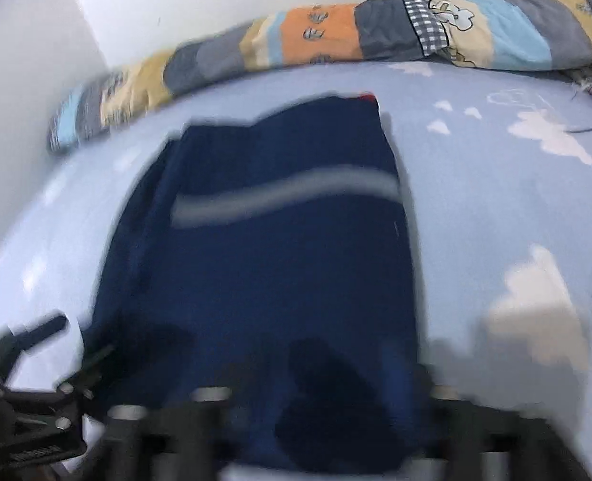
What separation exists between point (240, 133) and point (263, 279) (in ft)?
0.576

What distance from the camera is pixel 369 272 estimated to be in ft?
0.556

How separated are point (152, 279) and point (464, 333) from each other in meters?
0.229

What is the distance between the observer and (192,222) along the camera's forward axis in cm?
23.5

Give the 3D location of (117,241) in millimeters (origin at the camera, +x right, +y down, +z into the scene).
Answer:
(-171, -2, 243)

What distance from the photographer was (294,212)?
0.676ft

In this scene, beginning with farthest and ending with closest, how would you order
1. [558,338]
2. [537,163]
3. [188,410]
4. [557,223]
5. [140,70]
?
[140,70] > [537,163] > [557,223] > [558,338] > [188,410]

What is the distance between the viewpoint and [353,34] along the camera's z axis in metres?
0.463

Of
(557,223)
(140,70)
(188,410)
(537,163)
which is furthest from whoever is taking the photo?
(140,70)

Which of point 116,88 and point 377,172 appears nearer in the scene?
point 377,172

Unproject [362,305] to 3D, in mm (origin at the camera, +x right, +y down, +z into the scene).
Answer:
(37, 36, 158)

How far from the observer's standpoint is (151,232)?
0.238m

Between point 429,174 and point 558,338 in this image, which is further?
point 429,174

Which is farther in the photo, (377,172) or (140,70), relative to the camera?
(140,70)

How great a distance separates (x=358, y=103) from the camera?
28.1cm

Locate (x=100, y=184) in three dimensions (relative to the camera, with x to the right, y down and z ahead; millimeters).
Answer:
(-382, -113, 471)

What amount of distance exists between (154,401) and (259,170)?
19.5cm

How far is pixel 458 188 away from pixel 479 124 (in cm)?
13.3

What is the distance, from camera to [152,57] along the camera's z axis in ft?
2.024

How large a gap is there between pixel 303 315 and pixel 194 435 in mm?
106

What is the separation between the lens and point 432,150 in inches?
10.77

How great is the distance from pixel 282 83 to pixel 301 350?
1.676 ft

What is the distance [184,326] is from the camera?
179mm
